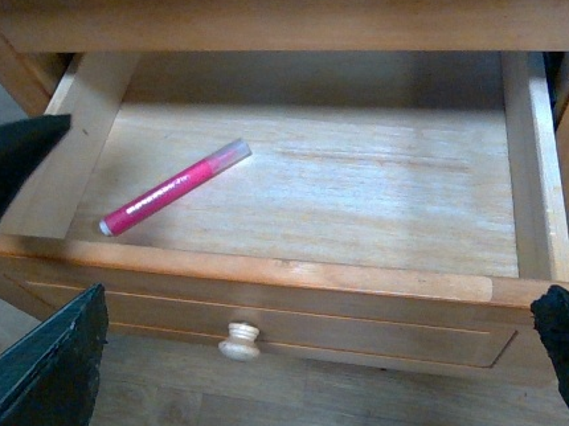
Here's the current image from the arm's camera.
the whole drawer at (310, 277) along-axis offset from the jaw tips ... 4.6in
forward gripper travel left to the pink marker ... 10.9in
